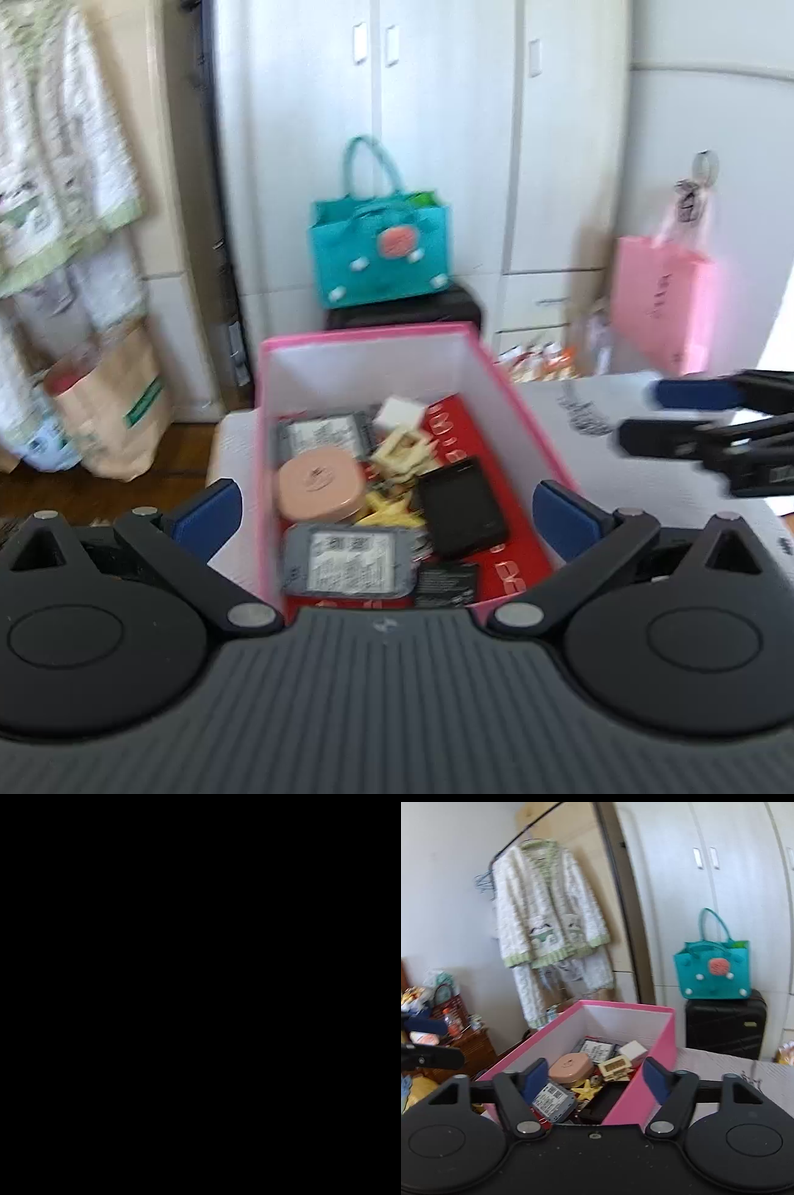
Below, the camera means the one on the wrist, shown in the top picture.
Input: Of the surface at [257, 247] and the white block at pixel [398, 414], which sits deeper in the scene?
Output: surface at [257, 247]
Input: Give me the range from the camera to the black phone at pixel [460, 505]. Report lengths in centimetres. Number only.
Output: 37.3
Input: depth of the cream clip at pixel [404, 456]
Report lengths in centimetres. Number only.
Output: 42.2
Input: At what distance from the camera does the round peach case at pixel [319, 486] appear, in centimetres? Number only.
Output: 37.7
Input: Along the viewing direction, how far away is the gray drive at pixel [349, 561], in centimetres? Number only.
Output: 33.4
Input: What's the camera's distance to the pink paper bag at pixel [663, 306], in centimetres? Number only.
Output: 95.3
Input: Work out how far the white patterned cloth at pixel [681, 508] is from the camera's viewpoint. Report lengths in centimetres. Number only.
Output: 40.4
